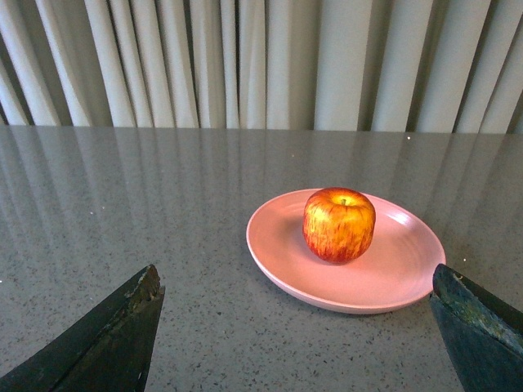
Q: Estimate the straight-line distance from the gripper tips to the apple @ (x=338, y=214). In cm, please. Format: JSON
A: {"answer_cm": 20.3}
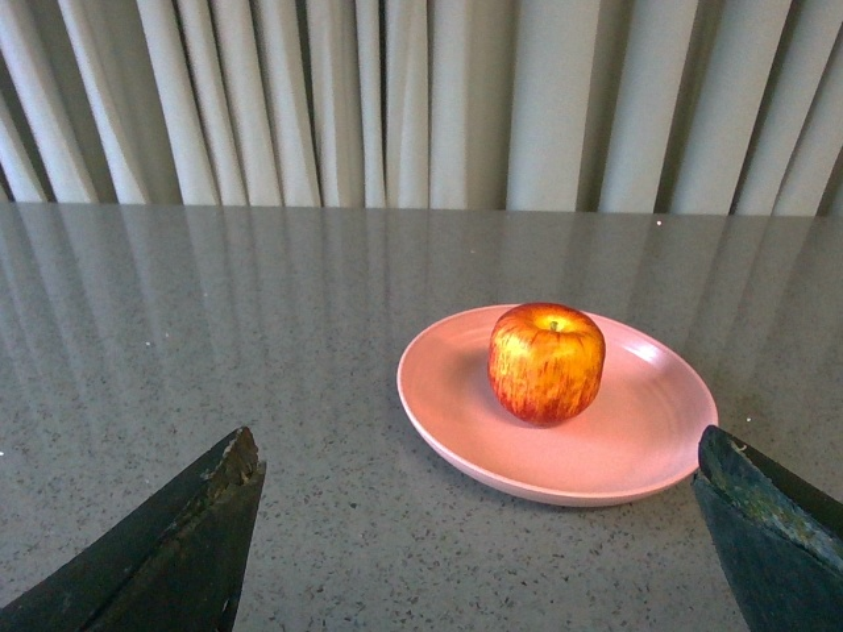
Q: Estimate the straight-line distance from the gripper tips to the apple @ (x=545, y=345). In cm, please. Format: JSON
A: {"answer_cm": 20.3}
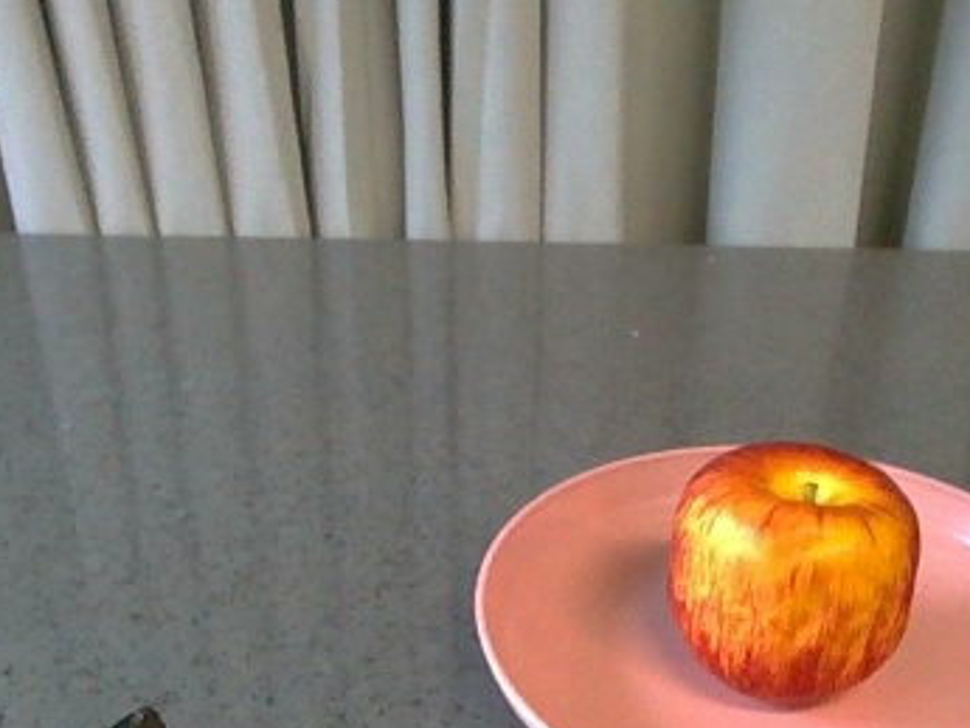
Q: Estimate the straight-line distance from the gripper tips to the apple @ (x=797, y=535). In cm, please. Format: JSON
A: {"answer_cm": 20.2}
